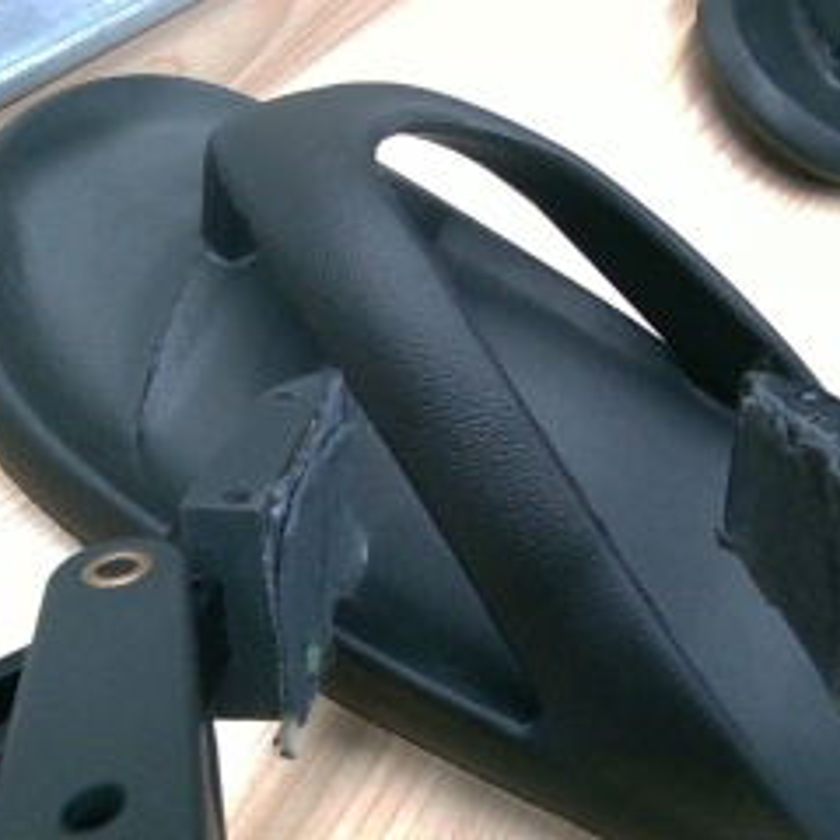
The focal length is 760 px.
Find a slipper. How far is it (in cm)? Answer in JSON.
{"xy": [190, 257], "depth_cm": 17.2}
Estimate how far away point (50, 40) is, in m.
0.203
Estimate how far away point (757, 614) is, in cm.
15.2
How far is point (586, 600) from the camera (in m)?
0.123
